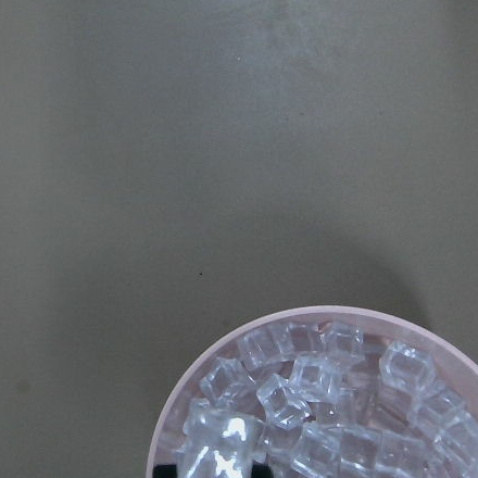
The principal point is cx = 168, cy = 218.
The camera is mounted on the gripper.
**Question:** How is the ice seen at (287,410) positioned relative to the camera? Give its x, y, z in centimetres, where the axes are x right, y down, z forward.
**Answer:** [7.3, 11.8, 30.9]

